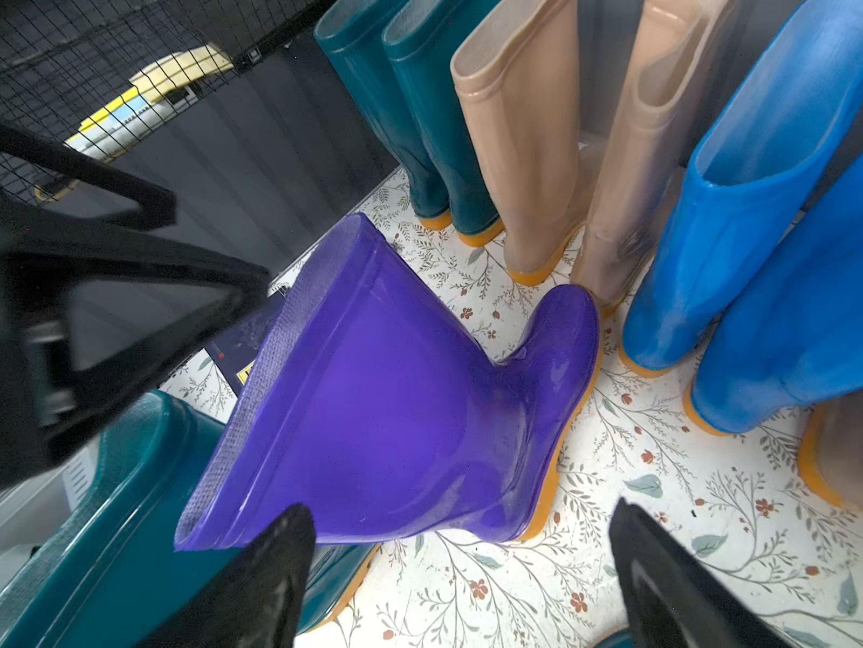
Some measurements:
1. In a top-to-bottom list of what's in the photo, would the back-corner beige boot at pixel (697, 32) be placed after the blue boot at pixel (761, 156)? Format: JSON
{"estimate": "no"}
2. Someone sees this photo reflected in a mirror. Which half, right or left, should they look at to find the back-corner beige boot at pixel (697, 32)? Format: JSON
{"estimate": "left"}
